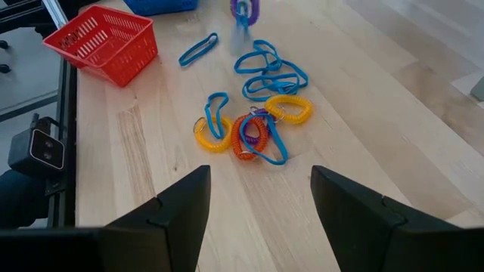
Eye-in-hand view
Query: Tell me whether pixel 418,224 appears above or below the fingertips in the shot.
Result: Below.
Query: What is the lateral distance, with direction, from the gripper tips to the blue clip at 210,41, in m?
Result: left by 0.06
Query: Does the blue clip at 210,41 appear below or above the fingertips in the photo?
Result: Above.
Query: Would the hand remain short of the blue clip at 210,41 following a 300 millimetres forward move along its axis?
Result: Yes.
